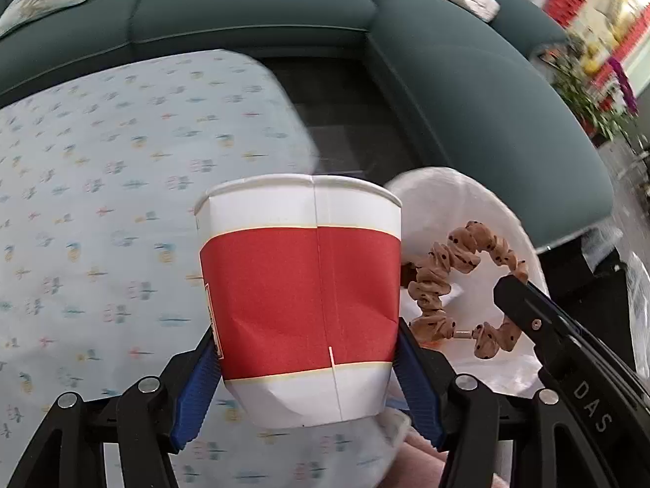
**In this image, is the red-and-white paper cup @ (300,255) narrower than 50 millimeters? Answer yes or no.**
No

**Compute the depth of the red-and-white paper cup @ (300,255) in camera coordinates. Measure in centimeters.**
10.0 centimeters

